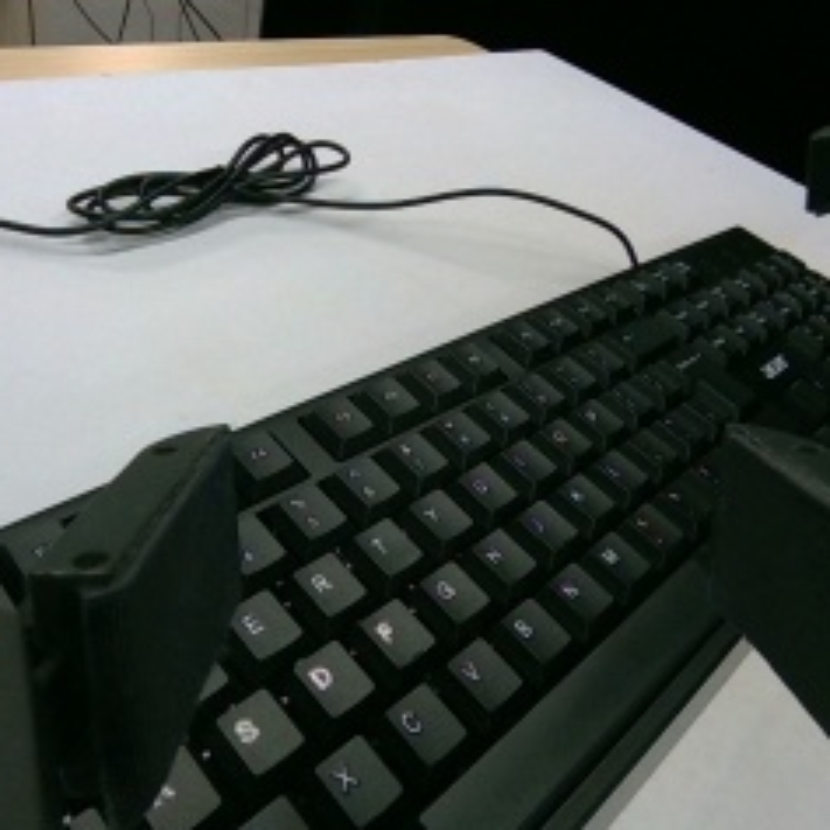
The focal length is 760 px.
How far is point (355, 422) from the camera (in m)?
0.216
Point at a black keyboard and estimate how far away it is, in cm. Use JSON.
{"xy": [481, 639], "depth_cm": 17.6}
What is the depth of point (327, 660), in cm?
16.2
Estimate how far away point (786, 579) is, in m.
0.084
